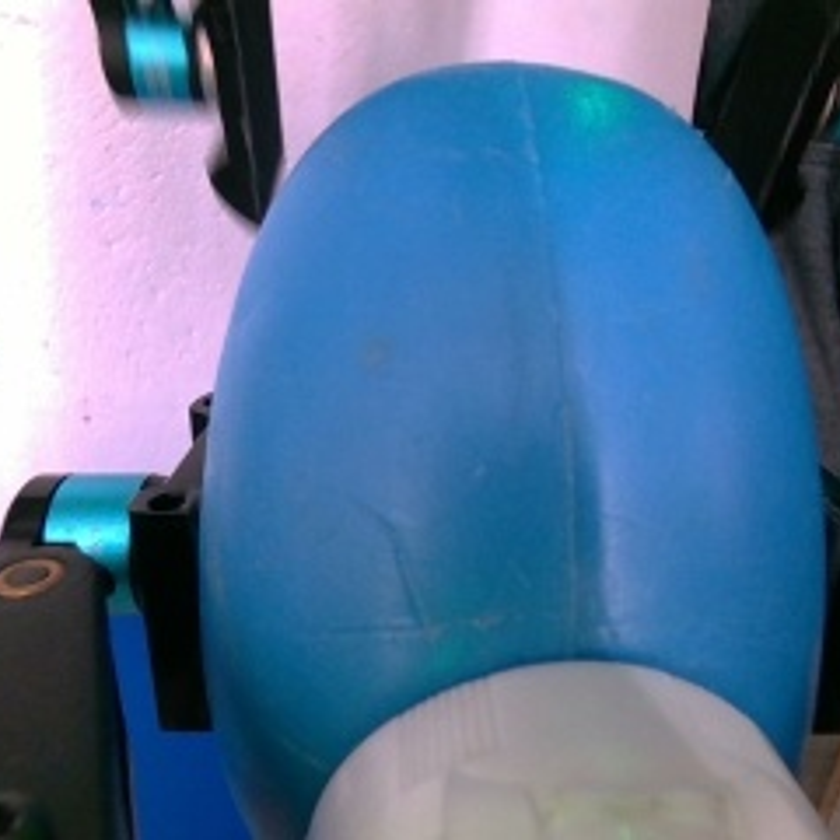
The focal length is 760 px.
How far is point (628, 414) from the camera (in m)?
0.064
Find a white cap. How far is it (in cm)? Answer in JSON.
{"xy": [586, 750], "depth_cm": 5.1}
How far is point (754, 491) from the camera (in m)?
0.066
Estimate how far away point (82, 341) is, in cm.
28.2
